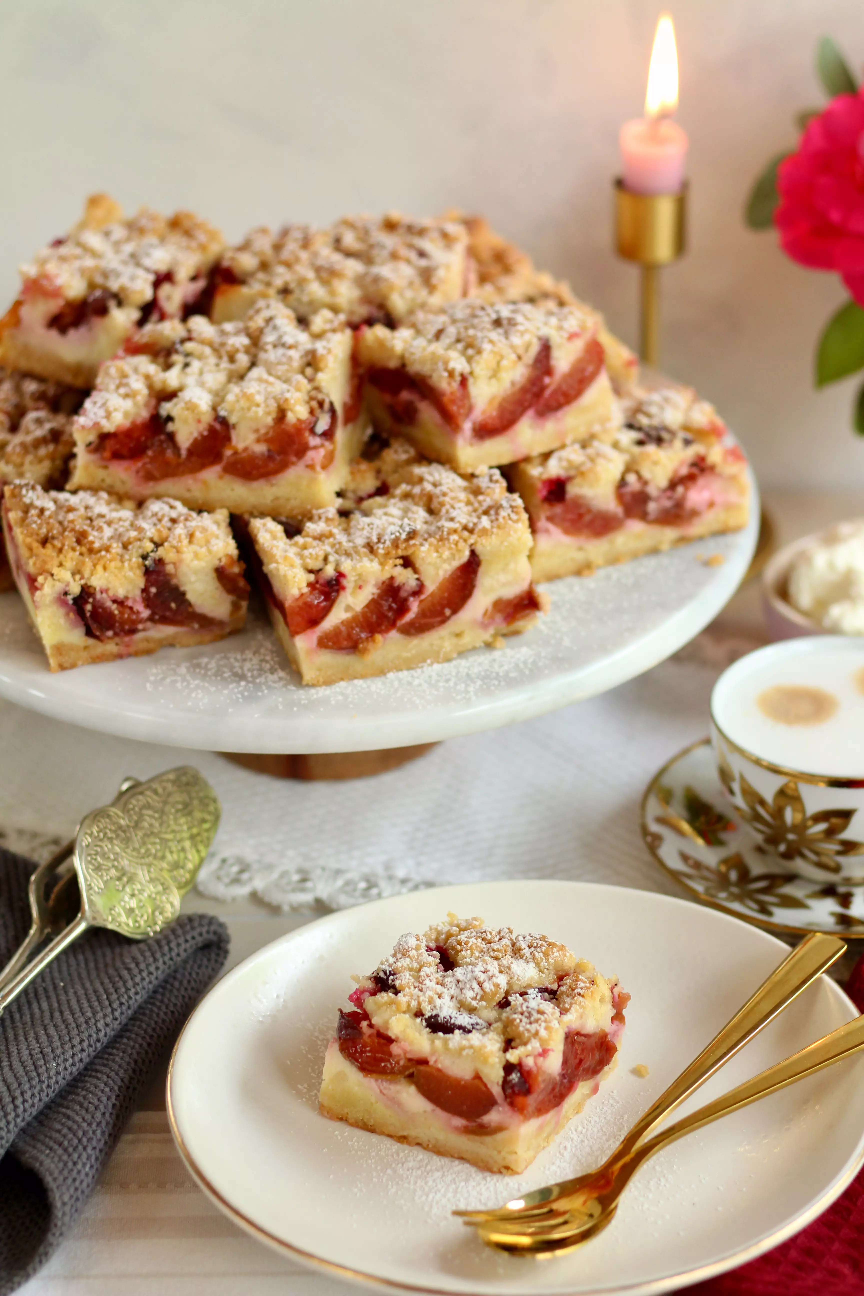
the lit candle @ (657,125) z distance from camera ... 799 mm.
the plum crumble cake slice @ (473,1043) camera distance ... 527 mm.
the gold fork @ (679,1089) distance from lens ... 545 mm.
